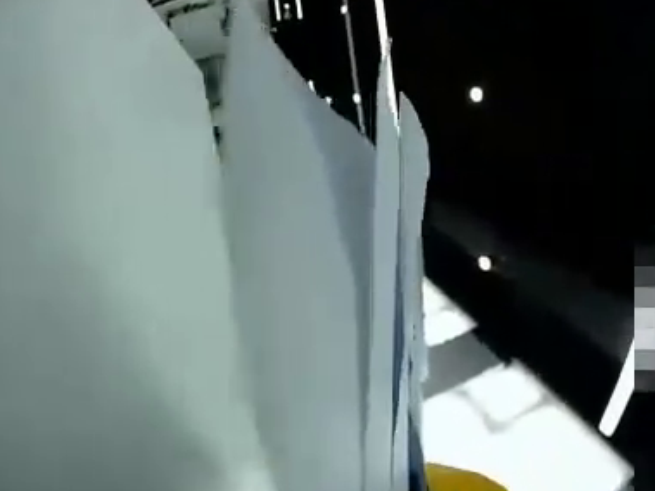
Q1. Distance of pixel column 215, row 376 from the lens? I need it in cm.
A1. Close to 27 cm.

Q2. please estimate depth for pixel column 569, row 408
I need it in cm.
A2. I'd say 256 cm.

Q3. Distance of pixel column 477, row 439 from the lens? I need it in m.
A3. 2.59 m, roughly.

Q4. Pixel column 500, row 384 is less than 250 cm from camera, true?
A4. no

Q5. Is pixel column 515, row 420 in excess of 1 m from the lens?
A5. yes

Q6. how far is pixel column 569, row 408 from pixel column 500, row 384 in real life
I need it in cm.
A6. roughly 76 cm

